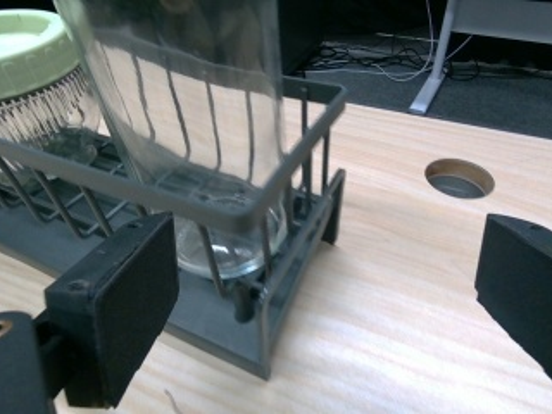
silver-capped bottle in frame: No.
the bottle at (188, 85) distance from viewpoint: 105 mm.
